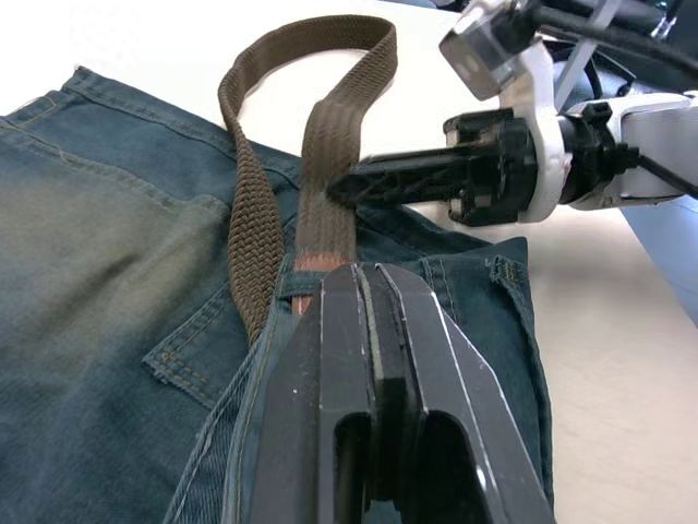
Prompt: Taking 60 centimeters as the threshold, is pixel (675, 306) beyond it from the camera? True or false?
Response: False

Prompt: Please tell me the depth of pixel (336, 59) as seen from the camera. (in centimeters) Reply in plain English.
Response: Pixel (336, 59) appears at a camera distance of 41.1 centimeters.

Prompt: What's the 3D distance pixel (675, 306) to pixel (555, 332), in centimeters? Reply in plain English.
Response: Taking depth into account, pixel (675, 306) and pixel (555, 332) are 9.2 centimeters apart.

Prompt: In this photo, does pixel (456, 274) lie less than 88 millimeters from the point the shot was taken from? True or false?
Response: False

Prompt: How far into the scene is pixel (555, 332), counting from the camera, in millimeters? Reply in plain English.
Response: From the lens, pixel (555, 332) is about 239 millimeters away.

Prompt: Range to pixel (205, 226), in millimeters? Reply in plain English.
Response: The z-distance from the camera to pixel (205, 226) is 247 millimeters.

